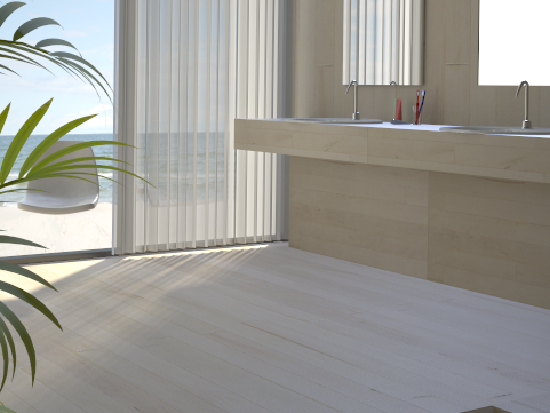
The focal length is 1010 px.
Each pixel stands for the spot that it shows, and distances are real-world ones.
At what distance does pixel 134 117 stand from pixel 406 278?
1.71m

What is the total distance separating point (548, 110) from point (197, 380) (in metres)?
2.19

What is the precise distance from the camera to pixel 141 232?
5.66 m

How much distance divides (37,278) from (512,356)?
2.71 m

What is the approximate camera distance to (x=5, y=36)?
1512cm

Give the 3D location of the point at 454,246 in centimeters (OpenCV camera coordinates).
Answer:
(87, 19, 499)

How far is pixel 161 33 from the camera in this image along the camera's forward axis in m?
5.62

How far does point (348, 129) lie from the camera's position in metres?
4.97

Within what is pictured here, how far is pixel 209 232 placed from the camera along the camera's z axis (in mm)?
5924

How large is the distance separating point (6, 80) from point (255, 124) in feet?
34.3

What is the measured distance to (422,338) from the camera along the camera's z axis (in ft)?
13.1

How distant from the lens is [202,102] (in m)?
5.80

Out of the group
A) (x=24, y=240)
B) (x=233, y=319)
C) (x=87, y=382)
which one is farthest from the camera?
(x=233, y=319)

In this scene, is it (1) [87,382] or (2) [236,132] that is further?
(2) [236,132]

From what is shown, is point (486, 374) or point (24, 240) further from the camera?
point (486, 374)

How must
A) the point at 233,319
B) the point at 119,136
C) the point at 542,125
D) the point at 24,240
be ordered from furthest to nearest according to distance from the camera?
the point at 119,136, the point at 542,125, the point at 233,319, the point at 24,240

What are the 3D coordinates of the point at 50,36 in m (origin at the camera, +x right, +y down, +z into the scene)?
(-3.46, -2.62, 15.35)

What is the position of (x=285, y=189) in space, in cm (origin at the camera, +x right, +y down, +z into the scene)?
(6, -11, 620)

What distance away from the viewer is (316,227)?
19.4 ft

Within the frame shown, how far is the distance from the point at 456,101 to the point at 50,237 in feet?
37.9

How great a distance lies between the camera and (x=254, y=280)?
5072 millimetres

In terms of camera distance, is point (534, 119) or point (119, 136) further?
point (119, 136)

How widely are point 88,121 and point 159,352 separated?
40.6 feet
